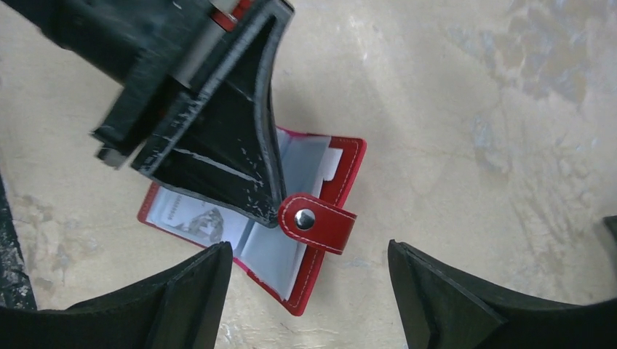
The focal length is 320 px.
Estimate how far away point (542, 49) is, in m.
0.240
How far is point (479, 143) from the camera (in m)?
0.234
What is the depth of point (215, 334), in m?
0.122
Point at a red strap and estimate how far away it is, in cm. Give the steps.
Position in the image: (324, 236)
Opposite edges: (280, 208), (348, 236)
Size in pixels = sqrt((348 - 280)**2 + (236 - 208)**2) = 74 px
Physical size ~ 3.4 cm
Distance = focal length * physical size / size in pixels = 320 * 3.4 / 74 = 14.7 cm
